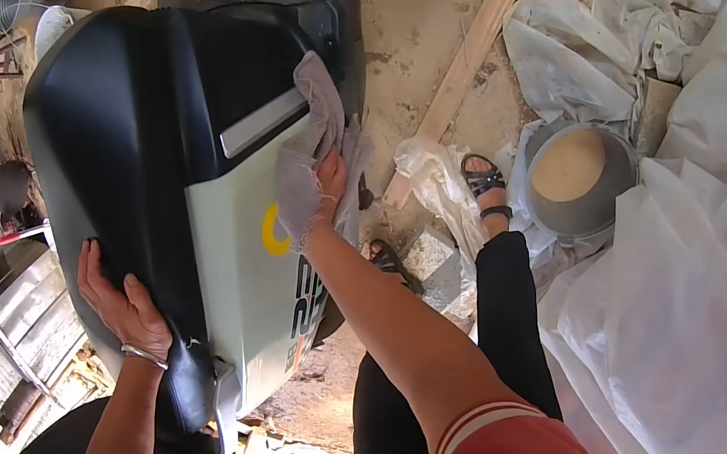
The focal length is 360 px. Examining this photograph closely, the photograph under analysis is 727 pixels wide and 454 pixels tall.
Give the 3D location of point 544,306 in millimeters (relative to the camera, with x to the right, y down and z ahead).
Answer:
(515, 228, 920)

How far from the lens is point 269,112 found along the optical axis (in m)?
0.428

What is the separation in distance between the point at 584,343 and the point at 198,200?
724 mm

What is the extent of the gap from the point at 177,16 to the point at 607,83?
0.881 meters

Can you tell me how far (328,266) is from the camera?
15.57 inches

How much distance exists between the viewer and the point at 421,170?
0.877m

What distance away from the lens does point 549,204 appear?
0.864 meters

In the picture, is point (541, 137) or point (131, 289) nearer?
point (131, 289)

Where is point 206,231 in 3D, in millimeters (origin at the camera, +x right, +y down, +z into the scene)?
(-179, 6, 386)

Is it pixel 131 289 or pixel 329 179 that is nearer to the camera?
pixel 131 289

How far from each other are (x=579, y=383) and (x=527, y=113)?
68.1cm

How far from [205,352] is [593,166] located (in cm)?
98.4

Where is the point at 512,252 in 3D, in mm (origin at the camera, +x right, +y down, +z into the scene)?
(326, 57, 748)

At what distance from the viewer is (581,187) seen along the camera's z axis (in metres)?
0.838

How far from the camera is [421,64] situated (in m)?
0.811

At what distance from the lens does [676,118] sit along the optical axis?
0.538 meters

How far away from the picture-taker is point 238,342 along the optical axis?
445mm

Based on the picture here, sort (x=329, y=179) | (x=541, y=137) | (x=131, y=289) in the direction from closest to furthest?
(x=131, y=289)
(x=329, y=179)
(x=541, y=137)

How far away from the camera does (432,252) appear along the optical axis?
1.034m

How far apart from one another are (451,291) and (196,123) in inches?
34.60

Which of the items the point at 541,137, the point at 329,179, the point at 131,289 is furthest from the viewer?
the point at 541,137

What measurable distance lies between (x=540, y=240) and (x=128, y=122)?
1003 millimetres
